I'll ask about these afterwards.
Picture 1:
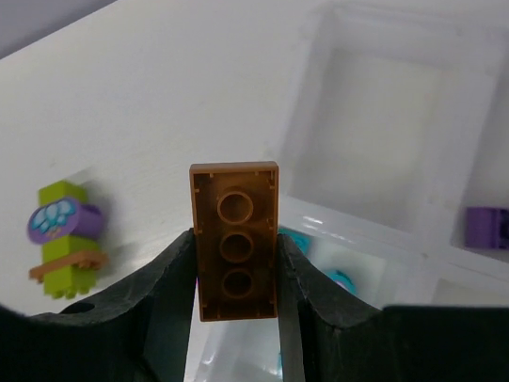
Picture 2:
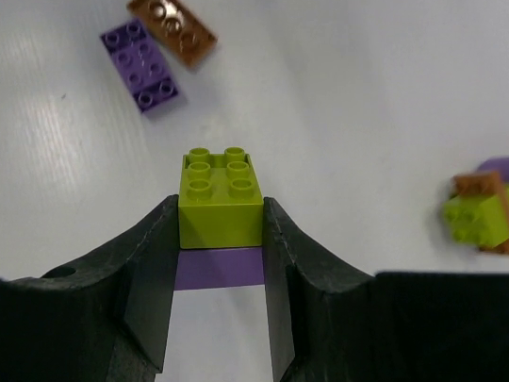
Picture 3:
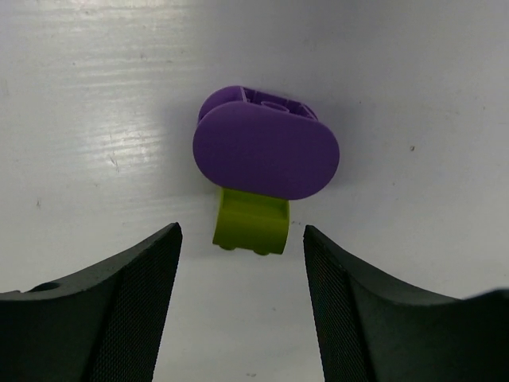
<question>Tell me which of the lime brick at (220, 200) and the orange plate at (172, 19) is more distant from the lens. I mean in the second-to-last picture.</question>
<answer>the orange plate</answer>
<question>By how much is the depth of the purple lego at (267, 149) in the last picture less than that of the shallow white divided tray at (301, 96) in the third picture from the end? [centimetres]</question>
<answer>13.3cm</answer>
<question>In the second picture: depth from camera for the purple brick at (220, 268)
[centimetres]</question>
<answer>14.2cm</answer>
